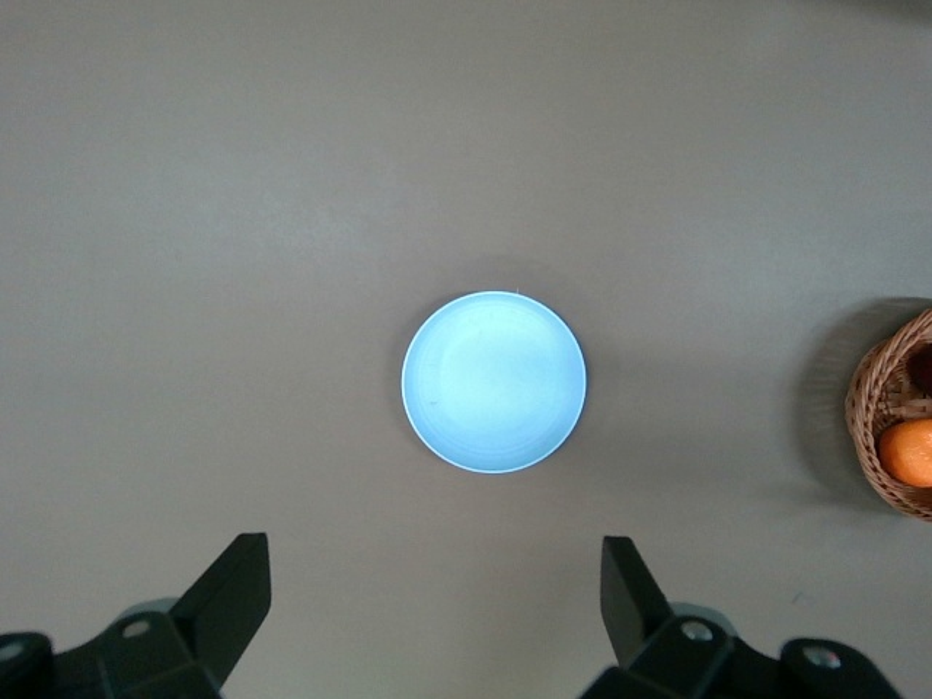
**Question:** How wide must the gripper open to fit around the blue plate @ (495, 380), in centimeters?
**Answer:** About 20.2cm, judging by the image.

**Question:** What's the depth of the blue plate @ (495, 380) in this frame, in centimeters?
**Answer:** I'd estimate 62.7cm.

